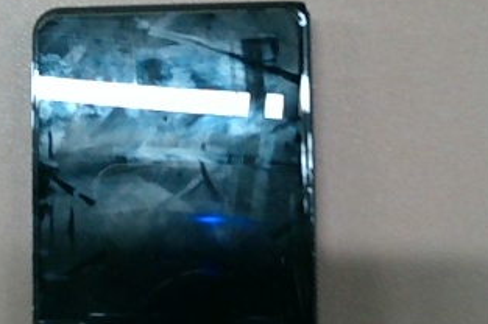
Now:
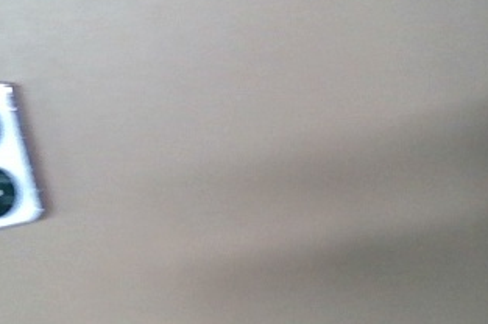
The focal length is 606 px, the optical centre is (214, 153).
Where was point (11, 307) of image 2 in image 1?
out of view
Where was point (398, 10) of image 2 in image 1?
out of view
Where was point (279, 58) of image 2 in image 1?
out of view
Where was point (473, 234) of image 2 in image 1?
out of view
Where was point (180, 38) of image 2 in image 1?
out of view
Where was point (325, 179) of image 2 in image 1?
out of view
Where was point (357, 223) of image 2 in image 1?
out of view
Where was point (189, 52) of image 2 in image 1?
out of view
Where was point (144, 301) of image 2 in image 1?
out of view
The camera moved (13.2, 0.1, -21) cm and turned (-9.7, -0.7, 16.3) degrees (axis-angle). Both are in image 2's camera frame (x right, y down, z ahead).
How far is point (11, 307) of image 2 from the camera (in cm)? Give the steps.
In image 1: out of view, so can't triangulate
Depth by eye ≈ 38.8 cm
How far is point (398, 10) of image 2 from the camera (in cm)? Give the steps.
In image 1: out of view, so can't triangulate
Depth by eye ≈ 36.2 cm
